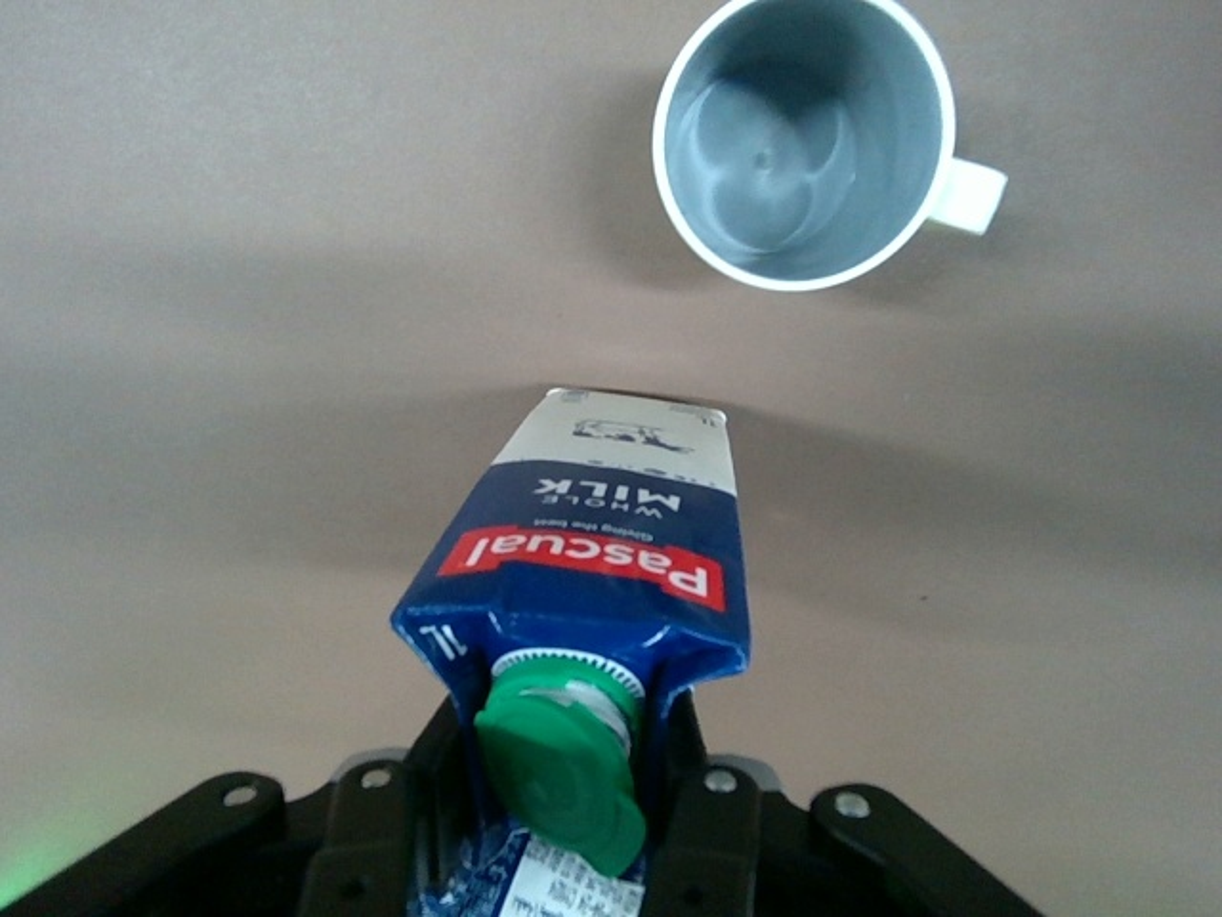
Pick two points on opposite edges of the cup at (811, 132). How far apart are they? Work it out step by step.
Physical span ≈ 8.1 cm
Opposite edges: (657, 189), (949, 83)
Span in the image = √((949 - 657)² + (189 - 83)²) = 311 px
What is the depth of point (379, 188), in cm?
30.8
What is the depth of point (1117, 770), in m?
0.369
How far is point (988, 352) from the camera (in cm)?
30.8
